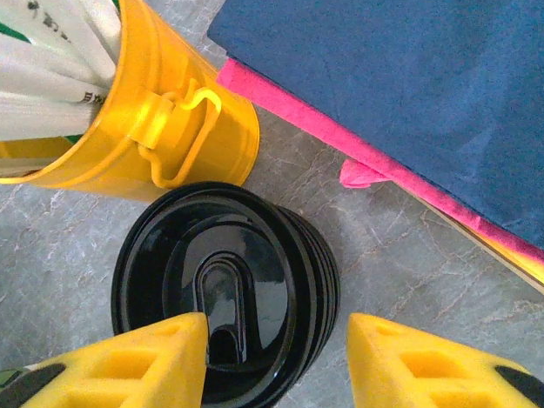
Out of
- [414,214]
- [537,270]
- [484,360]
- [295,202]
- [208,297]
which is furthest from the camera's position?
[295,202]

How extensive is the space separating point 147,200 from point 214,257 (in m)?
0.052

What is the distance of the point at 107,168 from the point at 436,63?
12.4 cm

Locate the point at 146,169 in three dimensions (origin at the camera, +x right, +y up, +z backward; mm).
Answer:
(-51, 14, -139)

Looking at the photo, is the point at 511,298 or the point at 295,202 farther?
the point at 295,202

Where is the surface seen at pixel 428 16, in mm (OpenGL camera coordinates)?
(56, 67, -119)

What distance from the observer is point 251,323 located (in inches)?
5.71

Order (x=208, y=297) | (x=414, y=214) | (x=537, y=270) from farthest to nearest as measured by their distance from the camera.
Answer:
(x=414, y=214) → (x=208, y=297) → (x=537, y=270)

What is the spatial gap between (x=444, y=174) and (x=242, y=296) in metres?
0.092

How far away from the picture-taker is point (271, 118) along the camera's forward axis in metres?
0.213

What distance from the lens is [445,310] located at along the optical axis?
169mm

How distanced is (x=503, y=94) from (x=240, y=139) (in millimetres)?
122

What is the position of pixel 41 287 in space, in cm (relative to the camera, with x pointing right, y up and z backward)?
(-17.9, -6.5, -26.4)

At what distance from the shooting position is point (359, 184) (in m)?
0.127

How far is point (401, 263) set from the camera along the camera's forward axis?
17.8 centimetres

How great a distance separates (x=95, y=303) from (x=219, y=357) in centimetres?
14.5

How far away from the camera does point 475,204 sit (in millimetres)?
111

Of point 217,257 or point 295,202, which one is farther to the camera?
point 295,202

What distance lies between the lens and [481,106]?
11.2cm

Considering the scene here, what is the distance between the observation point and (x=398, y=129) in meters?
0.119

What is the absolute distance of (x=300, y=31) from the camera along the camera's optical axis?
131 mm

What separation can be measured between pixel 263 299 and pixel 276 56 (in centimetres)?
10.0
